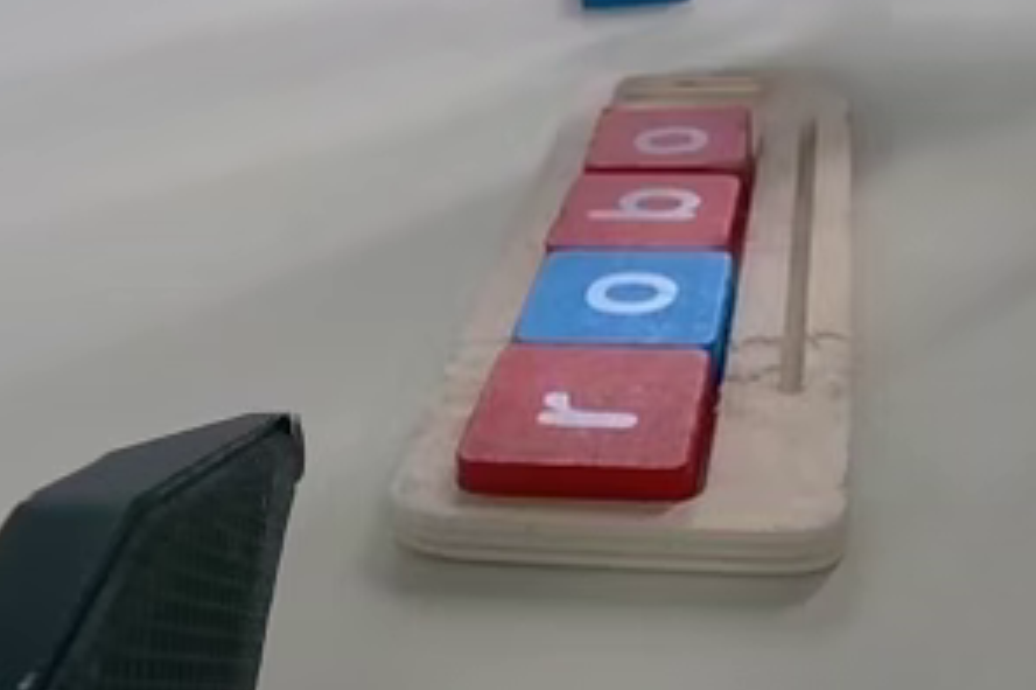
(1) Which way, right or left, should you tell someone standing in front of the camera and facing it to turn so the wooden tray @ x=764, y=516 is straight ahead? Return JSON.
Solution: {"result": "left"}
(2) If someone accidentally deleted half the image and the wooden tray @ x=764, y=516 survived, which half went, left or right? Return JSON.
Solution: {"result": "left"}
